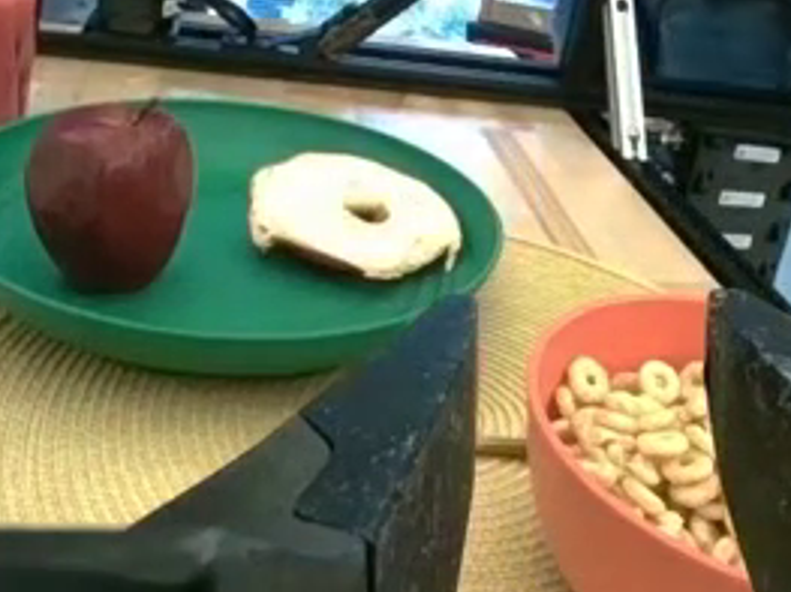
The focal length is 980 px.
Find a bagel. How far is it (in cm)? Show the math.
Pixel: (344, 211)
Endpoints: (250, 188), (459, 243)
Size in pixels = √((459 - 250)² + (243 - 188)²) = 216 px
Actual size ≈ 10.6 cm
Distance from the camera = focal length × actual size / size in pixels = 980 × 10.6 / 216 = 48.1 cm
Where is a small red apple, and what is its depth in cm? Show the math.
Pixel: (109, 166)
Endpoints: (109, 103), (109, 292)
Size in pixels = 292 - 103 = 189 px
Actual size ≈ 7.7 cm
Distance from the camera = focal length × actual size / size in pixels = 980 × 7.7 / 189 = 39.9 cm
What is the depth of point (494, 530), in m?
0.336
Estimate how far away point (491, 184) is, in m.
0.646
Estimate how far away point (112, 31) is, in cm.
72.6
